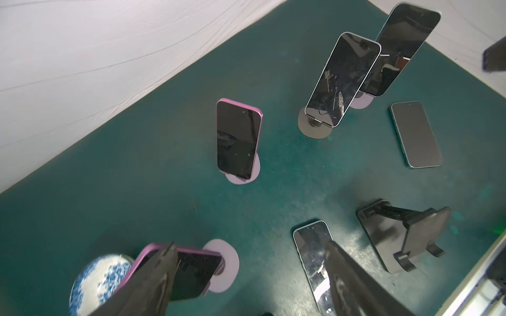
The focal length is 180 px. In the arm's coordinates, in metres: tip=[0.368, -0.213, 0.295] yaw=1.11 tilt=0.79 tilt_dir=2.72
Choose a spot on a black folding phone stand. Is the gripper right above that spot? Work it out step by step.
Black folding phone stand: pixel (398, 228)
Where the gripper would land: (256, 224)
Offset right in the picture: about 0.275 m
Offset up in the picture: about -0.008 m
Picture right, in the arm's axes = (cos(yaw), sin(yaw)) = (cos(1.11), sin(1.11)) = (0.445, 0.896)
Picture up, in the arm's axes = (-sin(yaw), cos(yaw)) = (-0.896, 0.445)
Move = offset right * picture right + offset up * picture up = 0.275 * (0.445, 0.896) + (-0.008) * (-0.896, 0.445) = (0.130, 0.243) m
Goal = tip + move = (0.368, -0.213) + (0.130, 0.243) = (0.498, 0.030) m
Length of the move = sqrt(0.130^2 + 0.243^2) = 0.276 m
Lined up (within 0.02 m)? 0.276 >= 0.02, so no
